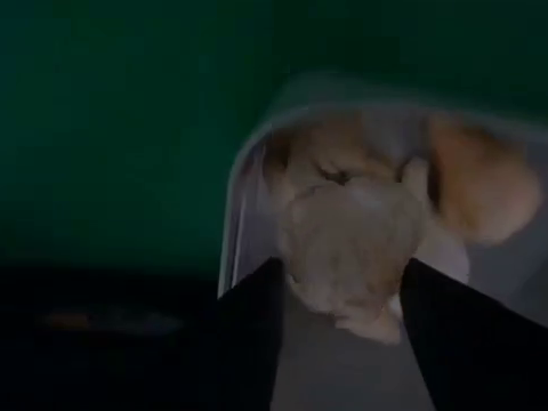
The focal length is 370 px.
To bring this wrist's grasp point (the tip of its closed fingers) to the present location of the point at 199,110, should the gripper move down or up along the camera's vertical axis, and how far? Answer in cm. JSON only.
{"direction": "up", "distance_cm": 6.6}

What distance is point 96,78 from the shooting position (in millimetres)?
174

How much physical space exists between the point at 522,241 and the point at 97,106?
24.8 centimetres

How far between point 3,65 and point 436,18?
192 mm

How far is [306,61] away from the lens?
17.1 cm

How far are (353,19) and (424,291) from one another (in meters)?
0.131

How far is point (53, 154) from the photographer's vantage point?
0.192 meters

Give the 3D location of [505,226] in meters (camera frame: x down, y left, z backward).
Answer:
(0.009, -0.101, -0.152)

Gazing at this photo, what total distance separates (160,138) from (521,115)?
0.189 meters

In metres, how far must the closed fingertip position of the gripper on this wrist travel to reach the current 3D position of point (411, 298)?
0.023

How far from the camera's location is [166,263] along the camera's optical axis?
228 mm

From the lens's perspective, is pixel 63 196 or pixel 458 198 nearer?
pixel 458 198

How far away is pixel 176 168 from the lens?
197 mm

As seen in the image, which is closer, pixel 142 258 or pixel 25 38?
pixel 25 38

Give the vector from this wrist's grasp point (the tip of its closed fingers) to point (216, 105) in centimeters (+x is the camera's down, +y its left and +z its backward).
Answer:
(-6.8, 4.8, -7.3)

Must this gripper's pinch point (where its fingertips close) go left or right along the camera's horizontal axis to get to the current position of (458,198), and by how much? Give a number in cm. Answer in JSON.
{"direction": "right", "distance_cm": 5.9}

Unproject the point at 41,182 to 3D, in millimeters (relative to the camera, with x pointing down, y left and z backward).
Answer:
(-12, 117, -199)

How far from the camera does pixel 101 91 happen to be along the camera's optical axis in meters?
0.177

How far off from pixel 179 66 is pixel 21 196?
11.0cm

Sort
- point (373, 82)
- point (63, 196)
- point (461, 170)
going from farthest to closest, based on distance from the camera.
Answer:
point (63, 196) > point (373, 82) > point (461, 170)

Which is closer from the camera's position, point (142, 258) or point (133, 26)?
point (133, 26)

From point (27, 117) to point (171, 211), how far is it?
78 millimetres

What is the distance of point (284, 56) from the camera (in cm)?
17.0

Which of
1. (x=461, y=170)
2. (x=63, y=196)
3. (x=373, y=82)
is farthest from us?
(x=63, y=196)

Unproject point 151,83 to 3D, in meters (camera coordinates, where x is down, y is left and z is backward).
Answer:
(-0.056, 0.056, -0.176)

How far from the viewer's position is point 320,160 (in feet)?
0.443

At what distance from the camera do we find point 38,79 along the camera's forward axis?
17.4 cm
